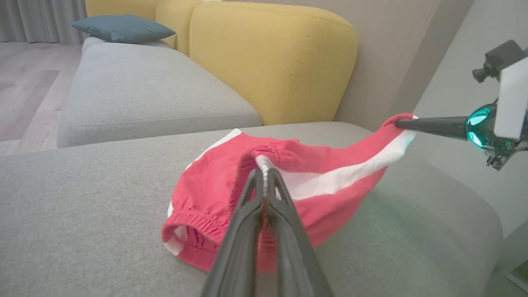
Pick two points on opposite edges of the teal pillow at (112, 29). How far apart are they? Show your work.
Physical size: about 58.4 cm
Edges: (77, 29), (170, 29)
Apparent size = 170 - 77 = 93 px
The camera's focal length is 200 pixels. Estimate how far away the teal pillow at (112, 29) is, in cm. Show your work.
Distance from the camera = focal length * physical size / apparent size = 200 * 58.4 / 93 = 125.6 cm
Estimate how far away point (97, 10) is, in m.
1.92
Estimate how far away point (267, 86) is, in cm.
72.2
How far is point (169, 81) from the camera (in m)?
0.69
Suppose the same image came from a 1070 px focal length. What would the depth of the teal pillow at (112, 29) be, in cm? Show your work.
Distance from the camera = focal length * physical size / apparent size = 1070 * 58.4 / 93 = 671.9 cm
